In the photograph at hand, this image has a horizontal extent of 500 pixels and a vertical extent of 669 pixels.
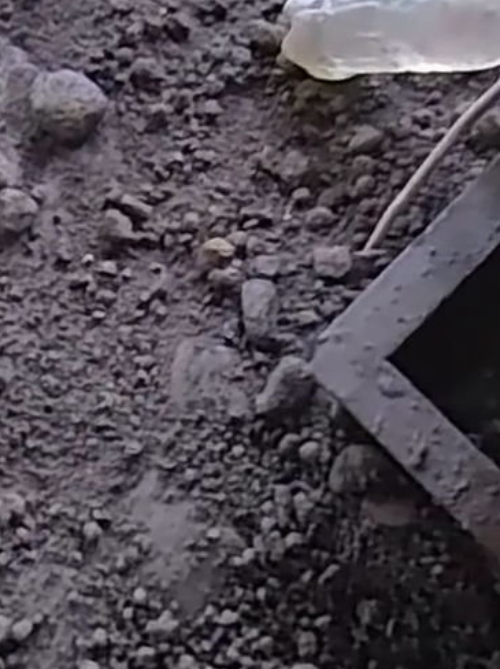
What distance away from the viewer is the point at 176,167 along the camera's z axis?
80.9cm

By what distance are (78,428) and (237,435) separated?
4.83 inches

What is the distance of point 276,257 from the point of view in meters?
0.77

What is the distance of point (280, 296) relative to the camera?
76.2 cm

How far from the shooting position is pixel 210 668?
0.70m

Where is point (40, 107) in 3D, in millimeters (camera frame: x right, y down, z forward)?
(-179, -194, 807)

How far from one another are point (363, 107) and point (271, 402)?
0.28 m

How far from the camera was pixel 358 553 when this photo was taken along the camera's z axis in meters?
0.71

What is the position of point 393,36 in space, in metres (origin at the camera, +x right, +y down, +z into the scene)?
(0.109, -0.227, 0.736)

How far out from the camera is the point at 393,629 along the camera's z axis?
711 millimetres

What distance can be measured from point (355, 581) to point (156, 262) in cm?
28.4

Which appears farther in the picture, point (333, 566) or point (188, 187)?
point (188, 187)

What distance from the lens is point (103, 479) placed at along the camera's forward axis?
727mm

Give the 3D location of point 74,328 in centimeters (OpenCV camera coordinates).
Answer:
(-14.0, -0.5, 77.0)

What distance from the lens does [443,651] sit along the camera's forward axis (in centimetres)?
72.4

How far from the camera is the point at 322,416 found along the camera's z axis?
0.72 metres

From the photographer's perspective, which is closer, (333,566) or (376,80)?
(333,566)

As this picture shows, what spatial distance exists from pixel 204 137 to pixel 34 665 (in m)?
0.43

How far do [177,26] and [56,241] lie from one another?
0.23 metres

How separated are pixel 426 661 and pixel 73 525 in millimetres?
270
